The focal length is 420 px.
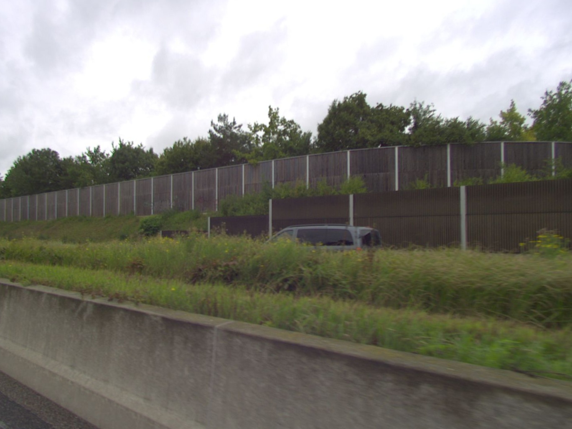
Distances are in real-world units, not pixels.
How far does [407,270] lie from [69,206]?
73.0m

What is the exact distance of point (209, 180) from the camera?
4717 centimetres

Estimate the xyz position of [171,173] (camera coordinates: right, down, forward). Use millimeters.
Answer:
(-14434, -5091, 51508)

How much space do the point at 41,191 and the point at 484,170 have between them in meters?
72.4

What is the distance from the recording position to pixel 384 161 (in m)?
36.6

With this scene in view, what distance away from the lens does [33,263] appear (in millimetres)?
7643

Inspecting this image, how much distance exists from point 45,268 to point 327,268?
5550mm

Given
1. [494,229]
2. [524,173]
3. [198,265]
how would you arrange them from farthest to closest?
[524,173]
[494,229]
[198,265]

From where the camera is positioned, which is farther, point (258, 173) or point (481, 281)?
point (258, 173)

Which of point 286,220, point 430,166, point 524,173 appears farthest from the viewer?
point 430,166

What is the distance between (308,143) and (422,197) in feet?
75.2

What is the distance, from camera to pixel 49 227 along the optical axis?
213 feet

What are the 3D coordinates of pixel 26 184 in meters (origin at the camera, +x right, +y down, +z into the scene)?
(-48.55, -5.47, 73.86)

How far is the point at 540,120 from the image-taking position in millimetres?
38386

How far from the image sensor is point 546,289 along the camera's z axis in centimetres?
305

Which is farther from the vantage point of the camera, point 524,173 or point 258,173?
point 258,173

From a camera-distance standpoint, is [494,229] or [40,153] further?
[40,153]

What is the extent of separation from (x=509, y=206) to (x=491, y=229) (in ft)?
4.14

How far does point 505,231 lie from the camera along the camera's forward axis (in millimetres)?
20353

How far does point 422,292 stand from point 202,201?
4553cm

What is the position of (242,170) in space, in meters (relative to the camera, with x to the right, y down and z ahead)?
(-4.78, -4.56, 44.44)

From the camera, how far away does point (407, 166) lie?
36.2 metres

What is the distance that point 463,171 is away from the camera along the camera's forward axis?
116 ft
